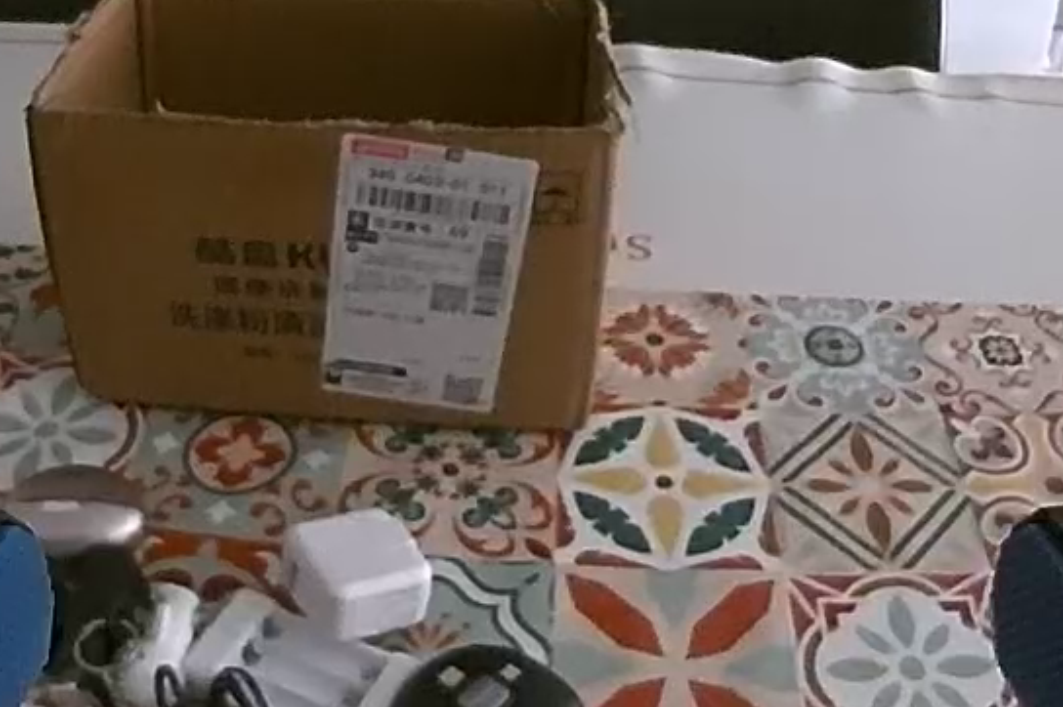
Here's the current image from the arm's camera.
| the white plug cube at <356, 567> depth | 41.3 centimeters. |
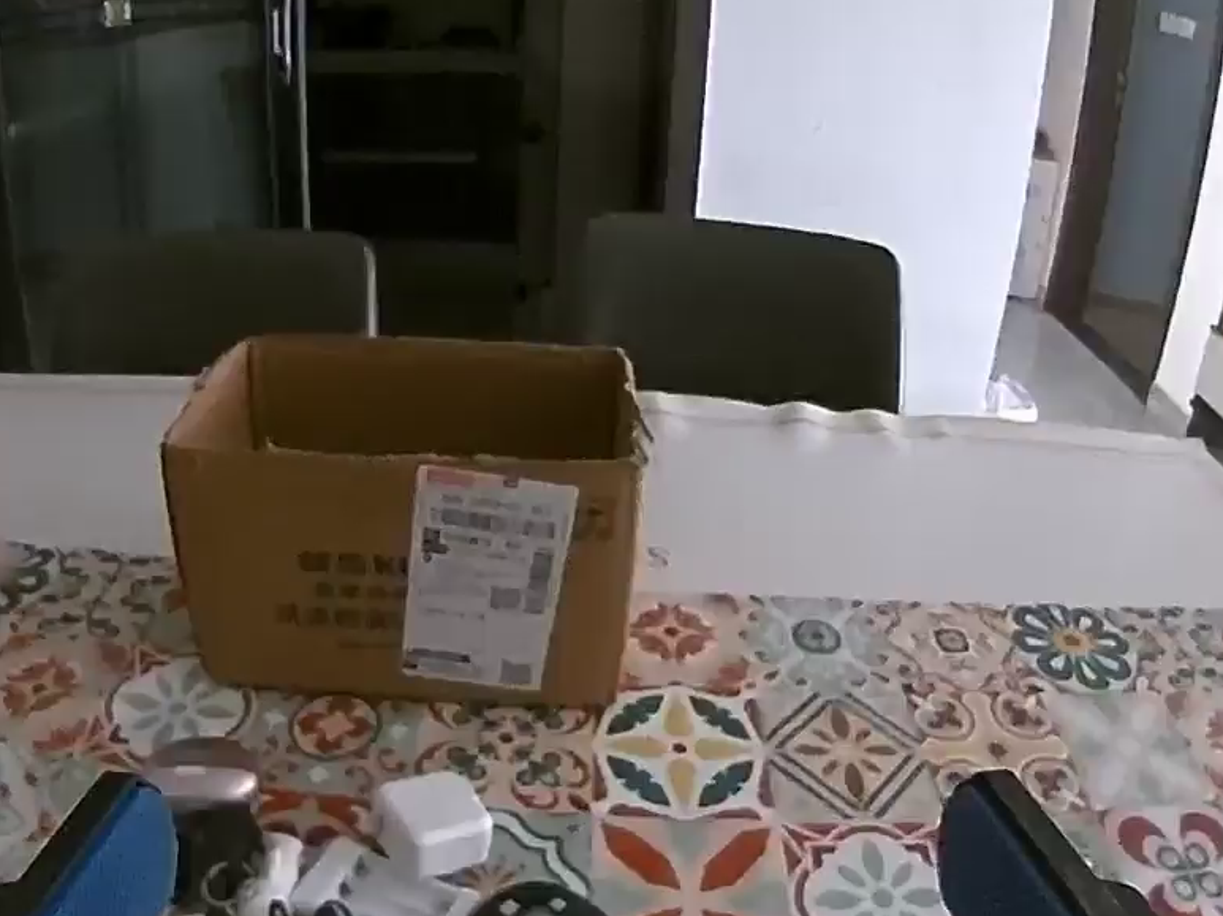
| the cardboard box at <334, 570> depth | 47.4 centimeters. |
